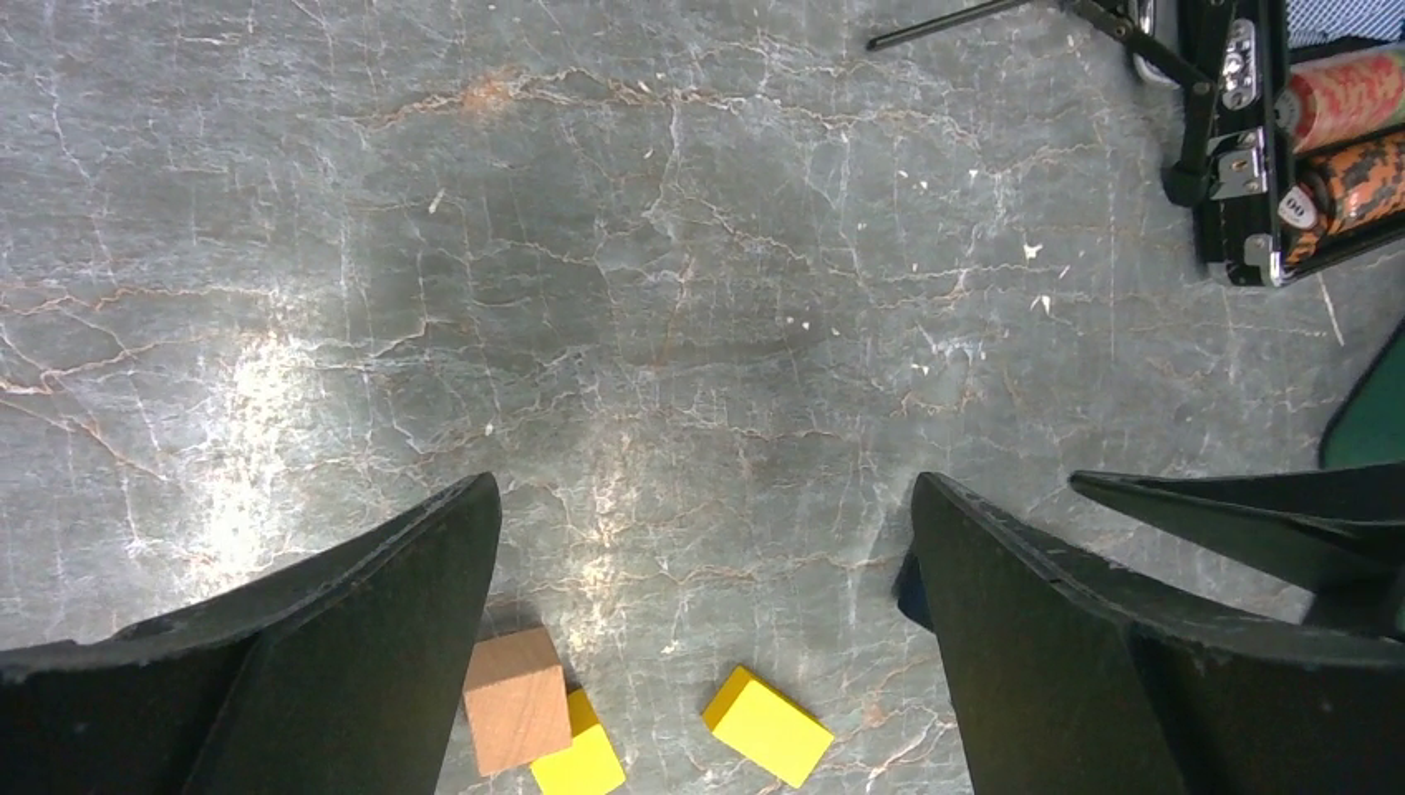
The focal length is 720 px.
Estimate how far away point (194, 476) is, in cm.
20.2
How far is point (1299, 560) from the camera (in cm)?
21.1
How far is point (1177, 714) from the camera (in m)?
0.065
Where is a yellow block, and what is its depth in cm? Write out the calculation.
Pixel: (753, 719)
Endpoints: (748, 755), (787, 699)
Span in pixels = sqrt((787 - 748)^2 + (755 - 699)^2) = 68 px
Physical span ≈ 2.5 cm
Depth = focal length * physical span / span in pixels = 720 * 2.5 / 68 = 26.5 cm
